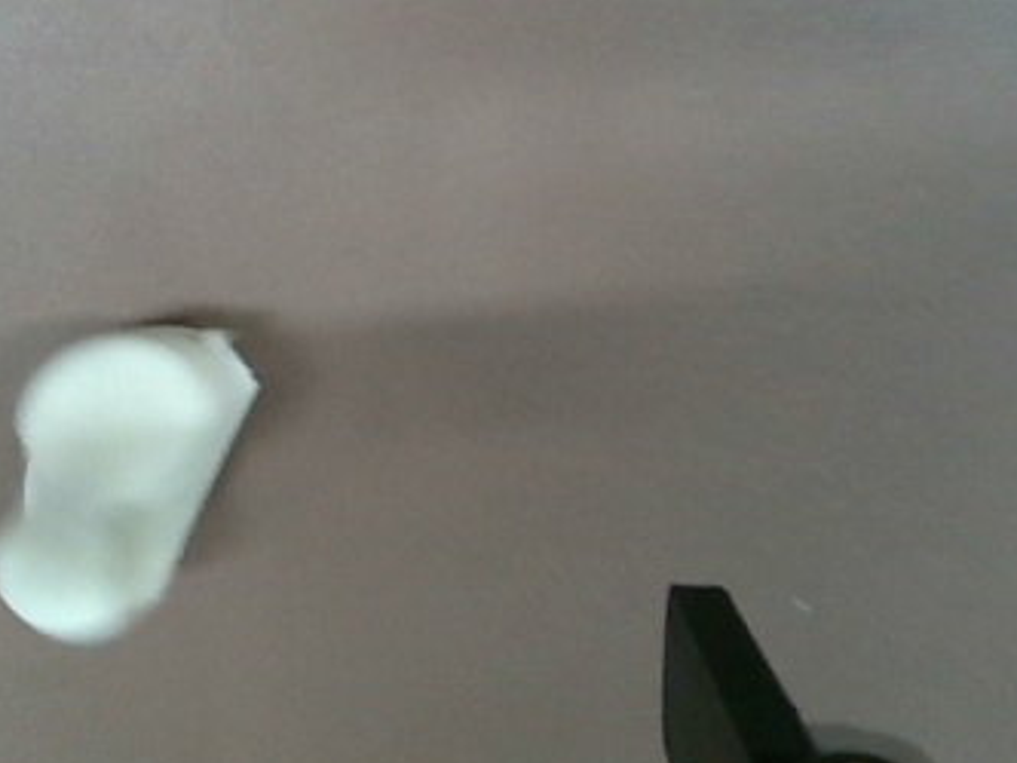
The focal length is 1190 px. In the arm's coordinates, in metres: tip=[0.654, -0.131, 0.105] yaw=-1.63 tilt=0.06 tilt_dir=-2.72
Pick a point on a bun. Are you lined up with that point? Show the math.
Bun: pixel (120, 488)
Spot straight below the gripper: (332, 414)
Offset right in the image ≈ -0.046 m
Offset up in the image ≈ -0.011 m
Image right, in the arm's axes = (cos(yaw), sin(yaw)) = (cos(-1.63), sin(-1.63)) = (-0.059, -0.998)
Image up, in the arm's axes = (-sin(yaw), cos(yaw)) = (0.998, -0.059)
Move = offset right * image right + offset up * image up = -0.046 * (-0.059, -0.998) + (-0.011) * (0.998, -0.059) = (-0.008, 0.047) m
New position = tip + move = (0.654, -0.131) + (-0.008, 0.047) = (0.646, -0.084) m
Length of the move = sqrt((-0.008)^2 + 0.047^2) = 0.048 m
Lined up (within 0.02 m)? 0.048 >= 0.02, so no
